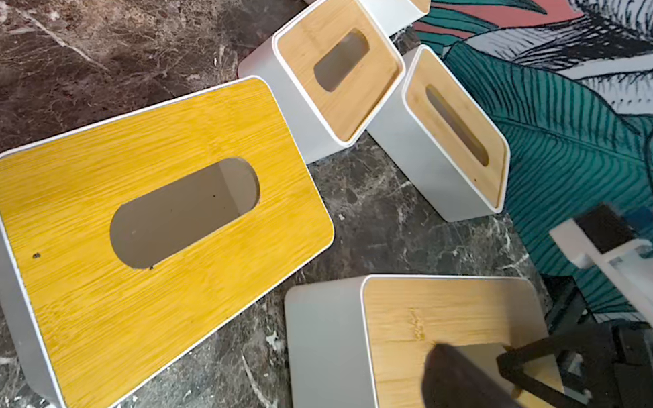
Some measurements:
**Between pixel x=590, y=33 and pixel x=37, y=186, what's the distance, in centimeters?**
Around 69.9 cm.

**Do you have the yellow-lidded box in sight? Return a boolean.**
True

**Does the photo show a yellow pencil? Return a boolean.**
False

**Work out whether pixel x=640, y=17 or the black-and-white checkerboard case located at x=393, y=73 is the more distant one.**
I'd need a view that shows the black-and-white checkerboard case, and this one doesn't.

**How far is the bamboo-lidded tissue box located at x=423, y=329 from me, looking through this camera, in centimeters?**
The camera is 38.7 cm from the bamboo-lidded tissue box located at x=423, y=329.

